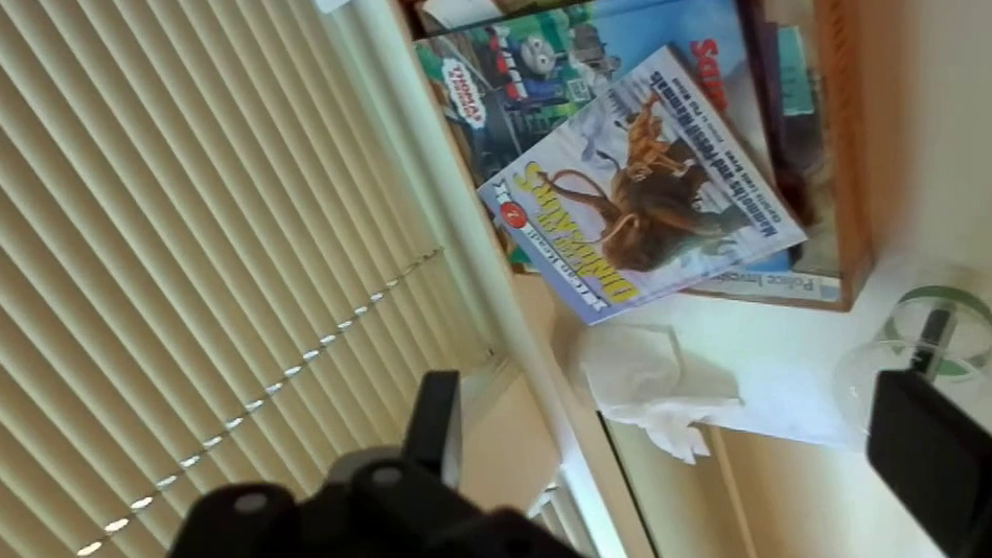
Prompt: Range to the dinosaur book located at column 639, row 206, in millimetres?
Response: 534

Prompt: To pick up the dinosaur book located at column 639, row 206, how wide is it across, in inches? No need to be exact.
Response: 6

